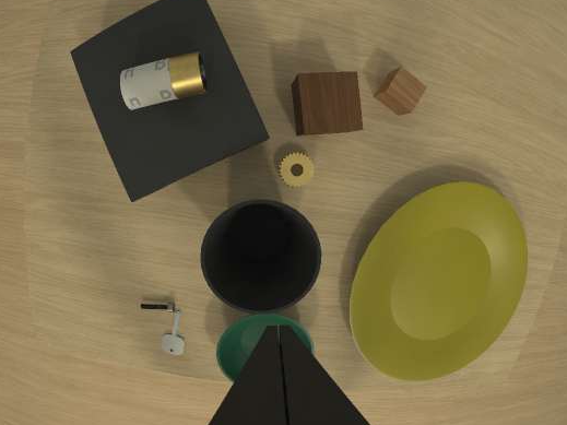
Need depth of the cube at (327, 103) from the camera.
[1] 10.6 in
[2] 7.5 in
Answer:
1
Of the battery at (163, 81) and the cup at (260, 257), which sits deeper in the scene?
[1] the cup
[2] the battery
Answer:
1
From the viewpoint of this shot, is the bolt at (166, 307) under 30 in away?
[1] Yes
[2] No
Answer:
1
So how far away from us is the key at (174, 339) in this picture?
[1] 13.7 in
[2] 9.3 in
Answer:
1
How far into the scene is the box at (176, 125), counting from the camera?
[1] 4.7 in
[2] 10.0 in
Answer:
2
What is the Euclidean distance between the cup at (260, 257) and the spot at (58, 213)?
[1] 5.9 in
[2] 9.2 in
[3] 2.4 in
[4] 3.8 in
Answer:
2
